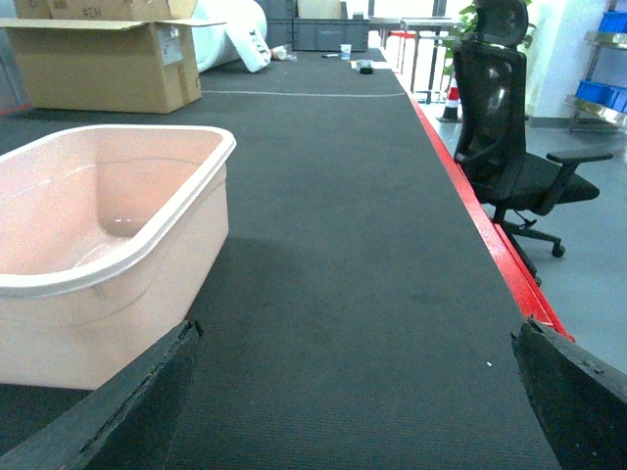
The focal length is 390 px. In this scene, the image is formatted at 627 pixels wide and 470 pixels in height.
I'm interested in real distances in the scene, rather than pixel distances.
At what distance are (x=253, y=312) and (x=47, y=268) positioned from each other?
0.256 m

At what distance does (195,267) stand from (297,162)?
1.568ft

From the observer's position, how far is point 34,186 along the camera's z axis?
44.7 centimetres

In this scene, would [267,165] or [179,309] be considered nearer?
[179,309]

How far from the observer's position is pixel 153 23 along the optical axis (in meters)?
1.072

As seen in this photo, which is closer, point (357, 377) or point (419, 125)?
point (357, 377)

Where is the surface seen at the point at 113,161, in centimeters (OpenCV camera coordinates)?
(-27.3, -11.0, 52.0)

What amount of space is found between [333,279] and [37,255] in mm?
345

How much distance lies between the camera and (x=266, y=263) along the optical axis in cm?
51.2

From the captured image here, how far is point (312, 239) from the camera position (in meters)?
0.568

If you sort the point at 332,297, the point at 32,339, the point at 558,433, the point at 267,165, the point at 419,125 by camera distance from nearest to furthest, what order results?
1. the point at 558,433
2. the point at 32,339
3. the point at 332,297
4. the point at 267,165
5. the point at 419,125

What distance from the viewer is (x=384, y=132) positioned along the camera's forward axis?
1037 mm

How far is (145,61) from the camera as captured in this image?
1.108 m

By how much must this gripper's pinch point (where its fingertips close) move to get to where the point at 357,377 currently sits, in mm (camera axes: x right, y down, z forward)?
(25, 99, 257)

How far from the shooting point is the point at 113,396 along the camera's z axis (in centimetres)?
7.4

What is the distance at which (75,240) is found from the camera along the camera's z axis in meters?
0.511

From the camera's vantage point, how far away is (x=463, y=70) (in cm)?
163.1

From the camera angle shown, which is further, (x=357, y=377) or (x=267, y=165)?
(x=267, y=165)

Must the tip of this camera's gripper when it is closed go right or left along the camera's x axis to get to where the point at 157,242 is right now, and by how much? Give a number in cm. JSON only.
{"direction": "left", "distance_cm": 12.9}

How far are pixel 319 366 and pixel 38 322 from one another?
8.89 inches

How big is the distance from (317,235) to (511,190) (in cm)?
130.2

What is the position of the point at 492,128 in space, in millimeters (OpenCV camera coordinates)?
(703, -470, 1590)

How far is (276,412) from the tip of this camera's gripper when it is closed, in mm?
262

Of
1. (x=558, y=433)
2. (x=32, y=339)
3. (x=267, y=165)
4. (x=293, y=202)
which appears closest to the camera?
(x=558, y=433)

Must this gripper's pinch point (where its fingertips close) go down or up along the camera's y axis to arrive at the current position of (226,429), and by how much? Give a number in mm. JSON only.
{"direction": "down", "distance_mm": 128}

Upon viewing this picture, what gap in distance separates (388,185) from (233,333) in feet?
1.479

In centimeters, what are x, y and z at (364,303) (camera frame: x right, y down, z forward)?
(5.2, 6.7, 44.7)
